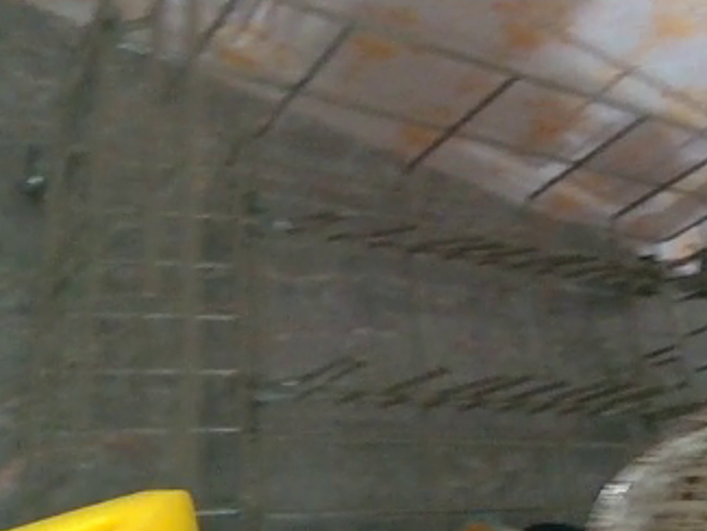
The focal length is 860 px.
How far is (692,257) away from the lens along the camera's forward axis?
698 mm

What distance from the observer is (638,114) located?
590 mm

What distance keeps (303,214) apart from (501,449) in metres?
0.21

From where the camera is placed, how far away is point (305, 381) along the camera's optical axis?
0.53m

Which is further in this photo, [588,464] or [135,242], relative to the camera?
[588,464]

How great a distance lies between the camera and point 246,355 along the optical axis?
518mm

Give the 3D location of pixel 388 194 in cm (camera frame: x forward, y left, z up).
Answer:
(62.2, -2.6, 5.2)

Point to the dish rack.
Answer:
(199, 190)

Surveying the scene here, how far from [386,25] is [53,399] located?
291 mm

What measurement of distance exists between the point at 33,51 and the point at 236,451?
0.877 ft

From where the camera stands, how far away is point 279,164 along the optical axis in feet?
1.92

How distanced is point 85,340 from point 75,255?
49 millimetres

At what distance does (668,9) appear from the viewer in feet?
1.65

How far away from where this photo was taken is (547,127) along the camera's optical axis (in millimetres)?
611

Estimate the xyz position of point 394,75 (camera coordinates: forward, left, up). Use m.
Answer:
(0.576, -0.029, 0.129)

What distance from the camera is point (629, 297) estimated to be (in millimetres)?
710

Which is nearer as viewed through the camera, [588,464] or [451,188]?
[588,464]

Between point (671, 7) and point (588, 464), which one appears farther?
point (588, 464)
